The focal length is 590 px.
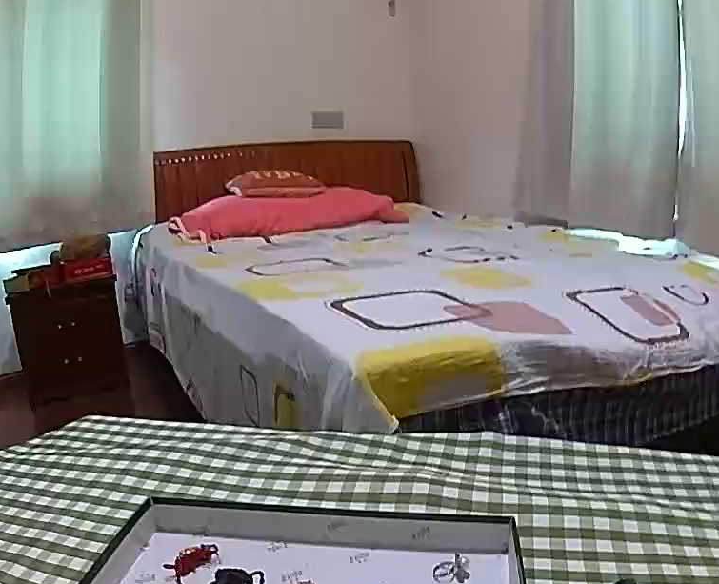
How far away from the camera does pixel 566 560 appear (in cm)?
43.1

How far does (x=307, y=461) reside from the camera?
0.627 meters

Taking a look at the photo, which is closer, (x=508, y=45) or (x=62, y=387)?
(x=62, y=387)

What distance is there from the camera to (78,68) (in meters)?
2.281

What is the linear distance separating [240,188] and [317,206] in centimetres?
35.4

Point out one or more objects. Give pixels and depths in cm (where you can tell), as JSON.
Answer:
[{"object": "small silver ring", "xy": [453, 570]}, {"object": "bed", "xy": [458, 320], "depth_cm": 93.2}]

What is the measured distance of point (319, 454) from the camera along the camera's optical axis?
652mm

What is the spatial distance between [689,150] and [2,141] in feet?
8.592

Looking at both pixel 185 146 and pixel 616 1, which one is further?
pixel 185 146

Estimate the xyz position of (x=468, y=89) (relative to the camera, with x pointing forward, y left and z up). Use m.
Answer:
(2.747, -0.510, 1.028)

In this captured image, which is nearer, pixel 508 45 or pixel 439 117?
pixel 508 45

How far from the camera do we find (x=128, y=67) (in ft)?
7.680

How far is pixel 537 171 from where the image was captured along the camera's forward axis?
228.4cm

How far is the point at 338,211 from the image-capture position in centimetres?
245.9

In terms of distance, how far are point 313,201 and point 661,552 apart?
86.18 inches

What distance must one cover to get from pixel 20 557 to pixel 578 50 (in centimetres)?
220.2

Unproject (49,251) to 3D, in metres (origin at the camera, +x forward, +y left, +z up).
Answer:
(2.372, 1.377, 0.251)

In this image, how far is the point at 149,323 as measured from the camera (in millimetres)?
2149
